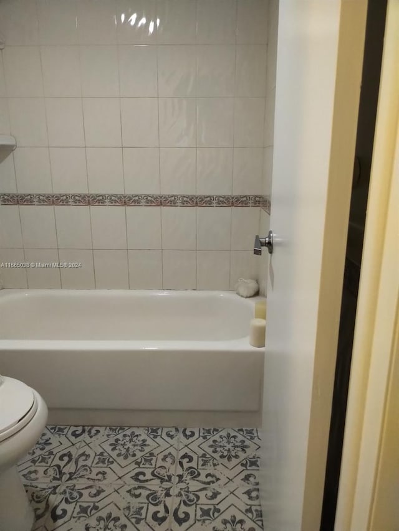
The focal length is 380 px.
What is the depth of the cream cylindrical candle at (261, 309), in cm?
181.7
